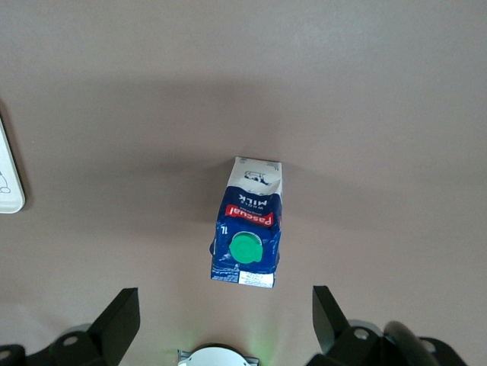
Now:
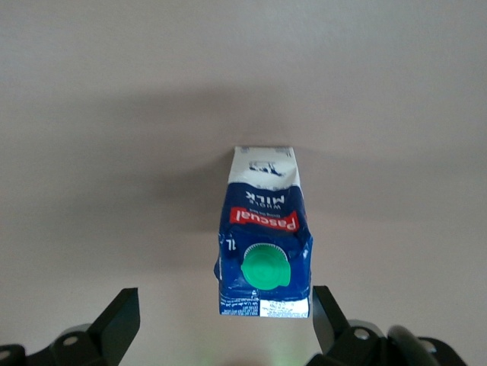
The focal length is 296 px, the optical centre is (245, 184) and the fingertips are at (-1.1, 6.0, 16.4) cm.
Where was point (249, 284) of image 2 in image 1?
[234, 259]
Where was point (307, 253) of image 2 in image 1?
[276, 242]
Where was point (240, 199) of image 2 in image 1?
[234, 199]
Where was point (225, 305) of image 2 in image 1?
[215, 272]
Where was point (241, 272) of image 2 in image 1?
[229, 250]
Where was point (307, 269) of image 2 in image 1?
[275, 253]
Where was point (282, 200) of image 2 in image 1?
[265, 203]
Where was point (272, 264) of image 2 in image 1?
[250, 246]
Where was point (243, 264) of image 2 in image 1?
[231, 245]
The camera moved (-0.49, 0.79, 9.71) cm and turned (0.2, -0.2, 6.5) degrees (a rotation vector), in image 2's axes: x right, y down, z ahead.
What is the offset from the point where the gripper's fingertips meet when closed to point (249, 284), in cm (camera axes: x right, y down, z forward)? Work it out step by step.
Same point in image 1: (234, 259)
Lens distortion: small
Corrected for the turn = (234, 259) rotated by (-0.2, 0.2, -6.5) degrees = (244, 261)
Shift in y = 261 − 284 = -23 px
Pixels from centre = 261 − 184 = 77 px
Depth = (focal length × move down − pixels from centre × move ahead) ÷ shift = (296 × 0.79 − 77 × 9.71) ÷ (-23) = (233.84 − 747.67) ÷ (-23) = -513.83 ÷ (-23) = 22.3 cm
Right of the camera = (x − centre x) × depth ÷ focal length = (249 − 245) × 22.3 ÷ 296 = 0.3 cm
Down from the camera = (y − centre y) × depth ÷ focal length = (284 − 184) × 22.3 ÷ 296 = 7.5 cm
Offset = (right, down, depth) − fingertips = (0.3, 7.5, 22.3) − (-1.1, 6.0, 16.4) = (1.4, 1.5, 5.9) cm
Would closing now pinch that exact spot? no
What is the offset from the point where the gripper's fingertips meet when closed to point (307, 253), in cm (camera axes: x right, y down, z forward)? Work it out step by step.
Same point in image 1: (276, 242)
Lens distortion: small
Corrected for the turn = (276, 242) rotated by (-0.2, 0.2, -6.5) degrees = (283, 239)
Shift in x = 283 − 307 = -24 px
Pixels from centre = 283 − 245 = 38 px
Depth = (focal length × move right − pixels from centre × move ahead) ÷ shift = (296 × (-0.49) − 38 × 9.71) ÷ (-24) = (-145.04 − 368.98) ÷ (-24) = -514.02 ÷ (-24) = 21.4 cm
Right of the camera = (x − centre x) × depth ÷ focal length = (307 − 245) × 21.4 ÷ 296 = 4.5 cm
Down from the camera = (y − centre y) × depth ÷ focal length = (253 − 184) × 21.4 ÷ 296 = 5.0 cm
Offset = (right, down, depth) − fingertips = (4.5, 5.0, 21.4) − (-1.1, 6.0, 16.4) = (5.6, -1.0, 5.0) cm
Would closing now pinch that exact spot? no
